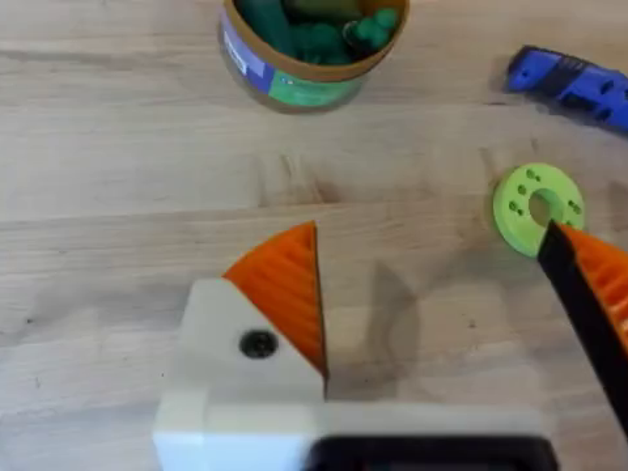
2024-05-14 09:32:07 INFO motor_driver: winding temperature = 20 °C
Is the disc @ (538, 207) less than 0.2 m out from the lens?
No.

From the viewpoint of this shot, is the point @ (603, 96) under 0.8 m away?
Yes.

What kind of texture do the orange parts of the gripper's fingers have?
Ridged, with parallel lines

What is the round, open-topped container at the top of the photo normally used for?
It is normally used for holding or storing things.

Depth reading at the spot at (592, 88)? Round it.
0.44 m.

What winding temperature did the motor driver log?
The motor driver logged a winding temperature of 20 °C.

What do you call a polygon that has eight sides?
A polygon with eight sides is called an octagon.

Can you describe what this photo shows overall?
A gripper with a pale body and orange fingers reaches over a light wooden surface. Around it are a container holding green items, a yellow-green ring with small holes, and a blue object with black parts near the right edge.

